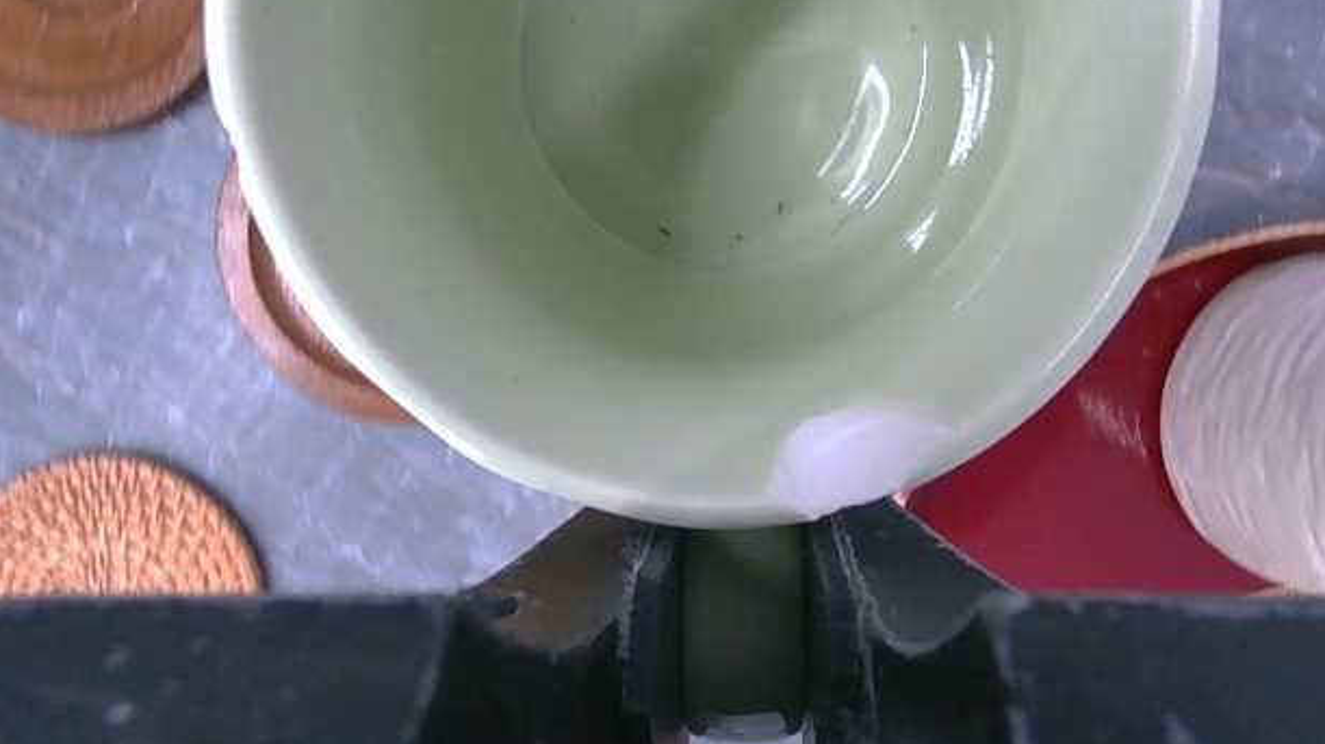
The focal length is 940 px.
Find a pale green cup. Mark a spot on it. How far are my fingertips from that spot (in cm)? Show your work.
Where the fingertips would meet: at (746, 428), depth ≈ 15.0 cm
Pale green cup: at (712, 81), depth ≈ 14.1 cm
Ahead = object depth - fingertip depth = 14.1 - 15.0 = -0.9 cm
Right of the fingertips ≈ -0.5 cm
Down from the fingertips ≈ -5.3 cm
Total distance = sqrt(ahead^2 + right^2 + down^2) = sqrt((-0.9)^2 + (-0.5)^2 + (-5.3)^2) = 5.4 cm
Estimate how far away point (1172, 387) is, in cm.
28.0
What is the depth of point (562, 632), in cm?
6.5
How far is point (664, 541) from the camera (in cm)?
9.4
